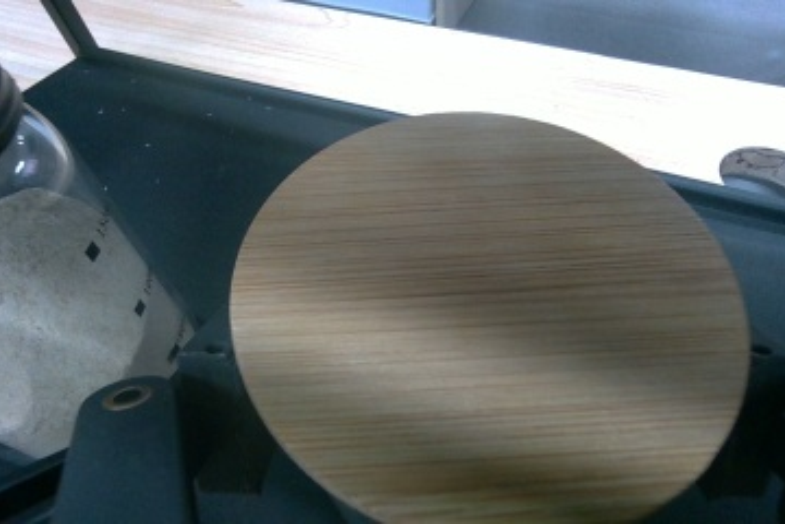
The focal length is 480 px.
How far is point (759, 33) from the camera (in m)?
1.459
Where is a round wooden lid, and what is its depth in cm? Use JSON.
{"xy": [487, 311], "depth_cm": 5.4}
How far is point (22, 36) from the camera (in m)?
0.293
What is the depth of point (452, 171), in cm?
6.6
